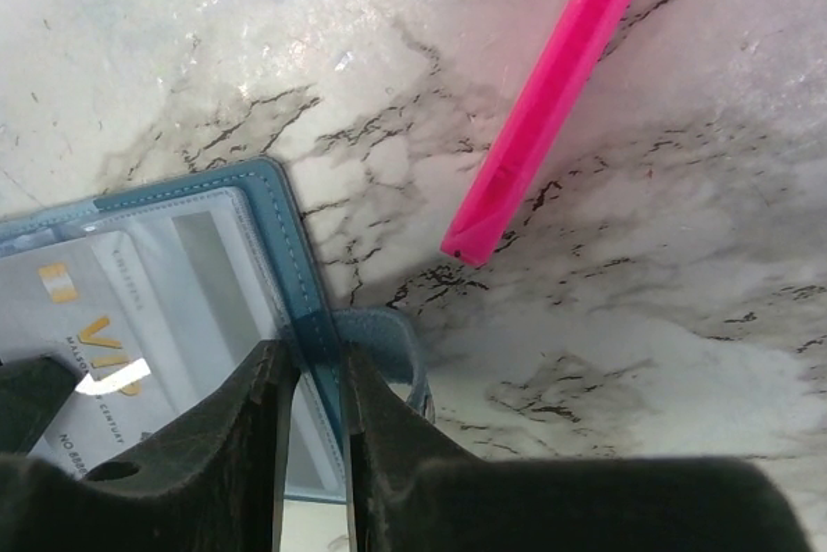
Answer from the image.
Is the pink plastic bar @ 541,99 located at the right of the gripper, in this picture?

yes

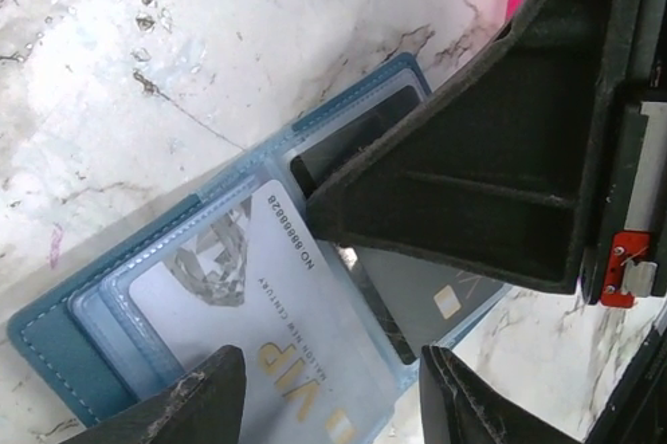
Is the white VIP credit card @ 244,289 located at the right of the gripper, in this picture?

no

